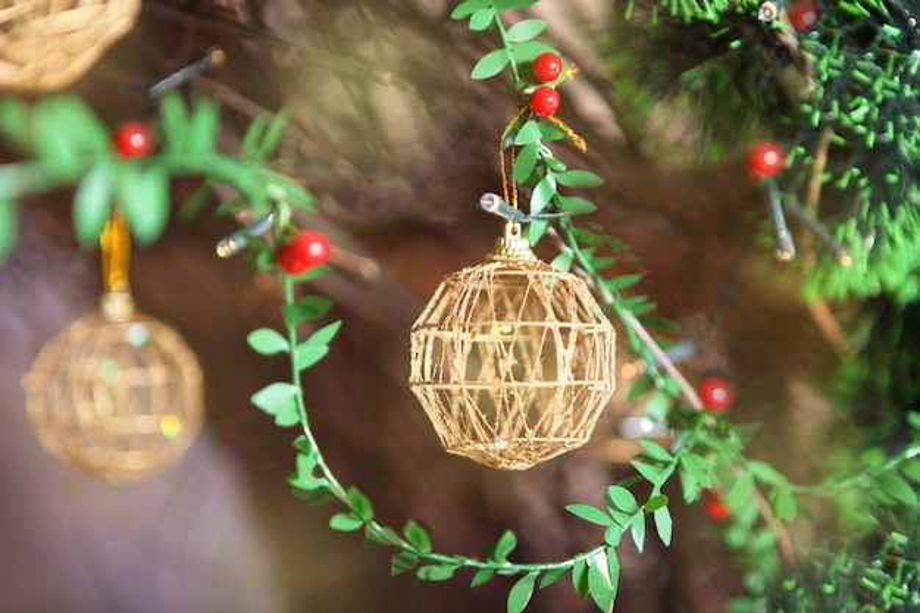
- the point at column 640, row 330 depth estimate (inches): 19
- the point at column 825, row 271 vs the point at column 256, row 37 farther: point at column 256, row 37
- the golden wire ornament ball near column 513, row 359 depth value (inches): 18
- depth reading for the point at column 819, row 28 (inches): 18
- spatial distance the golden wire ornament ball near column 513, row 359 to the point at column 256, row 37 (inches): 9
